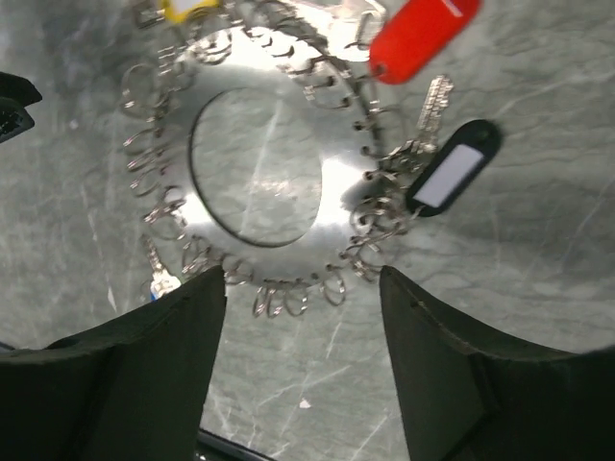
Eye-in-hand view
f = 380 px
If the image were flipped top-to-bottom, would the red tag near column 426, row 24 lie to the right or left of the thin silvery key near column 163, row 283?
Right.

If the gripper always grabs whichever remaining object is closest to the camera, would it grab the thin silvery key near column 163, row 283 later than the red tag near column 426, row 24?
Yes.

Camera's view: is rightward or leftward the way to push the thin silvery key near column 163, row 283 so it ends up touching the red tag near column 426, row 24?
Rightward.

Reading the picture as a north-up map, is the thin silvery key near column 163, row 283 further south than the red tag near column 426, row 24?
Yes.

